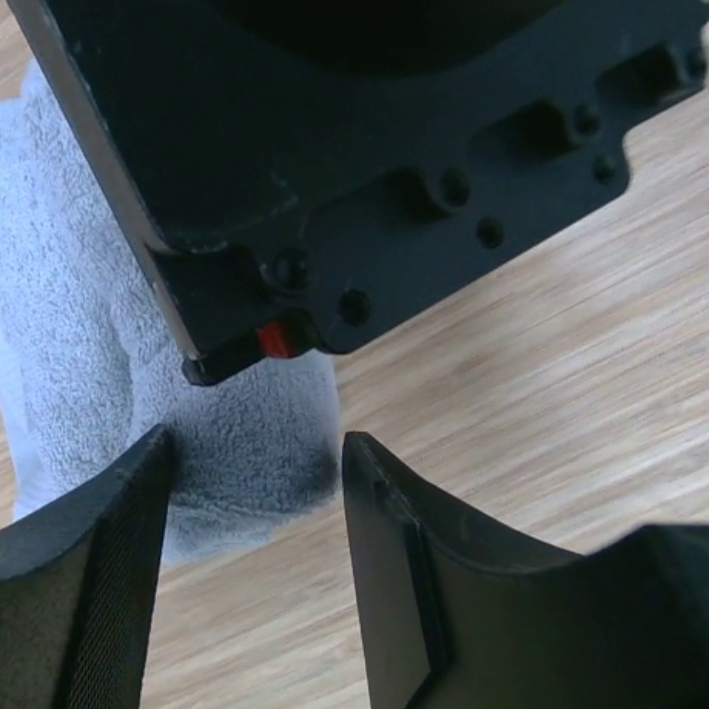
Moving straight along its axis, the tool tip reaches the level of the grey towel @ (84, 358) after 2.8 centimeters.
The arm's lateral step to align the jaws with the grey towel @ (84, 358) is 4.9 centimeters left.
